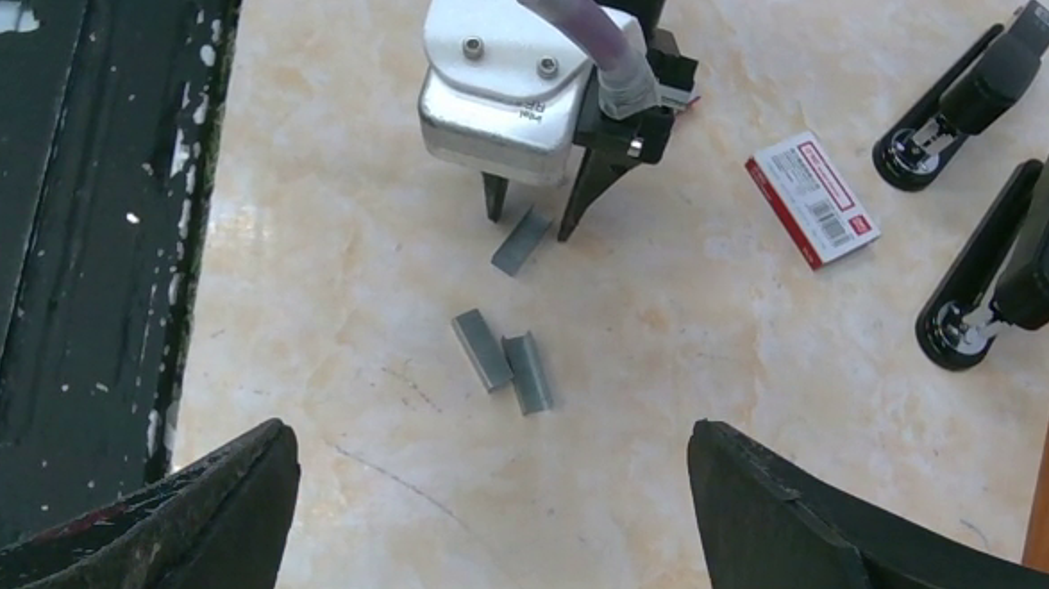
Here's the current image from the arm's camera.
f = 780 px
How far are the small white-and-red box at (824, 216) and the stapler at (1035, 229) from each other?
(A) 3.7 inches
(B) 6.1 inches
(A)
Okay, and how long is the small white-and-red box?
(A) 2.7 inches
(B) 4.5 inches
(A)
